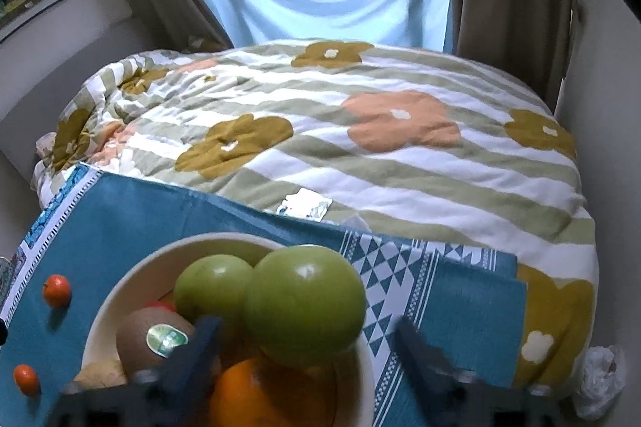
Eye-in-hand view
In this photo, which way must the green apple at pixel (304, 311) travel vertically to reach the blue cloth at pixel (108, 221): up or down? -> Up.
If you use the bowl at pixel (153, 277) as a reference, is the green apple on the left or the right in the photo? -> Right.
Toward the green apple: does the blue cloth at pixel (108, 221) go closer to the camera or farther from the camera? -> Closer.
Looking at the picture, would you say the blue cloth at pixel (108, 221) is left or right of the green apple? -> Left.
Is the green apple narrow enough to fit between fingers with a 6.7 centimeters opening? -> Yes.
Does moving the blue cloth at pixel (108, 221) to where the bowl at pixel (153, 277) is mean moving it farther from the camera or closer to the camera? -> Closer.
